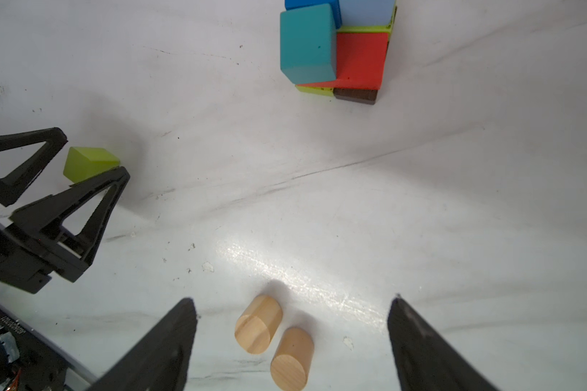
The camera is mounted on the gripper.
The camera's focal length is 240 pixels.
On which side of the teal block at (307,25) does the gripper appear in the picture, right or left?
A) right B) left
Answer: B)
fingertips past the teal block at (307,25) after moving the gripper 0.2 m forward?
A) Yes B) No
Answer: A)
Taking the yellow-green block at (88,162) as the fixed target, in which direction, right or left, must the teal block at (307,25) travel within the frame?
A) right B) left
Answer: B)
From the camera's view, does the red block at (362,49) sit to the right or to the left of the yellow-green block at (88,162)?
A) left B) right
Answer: B)
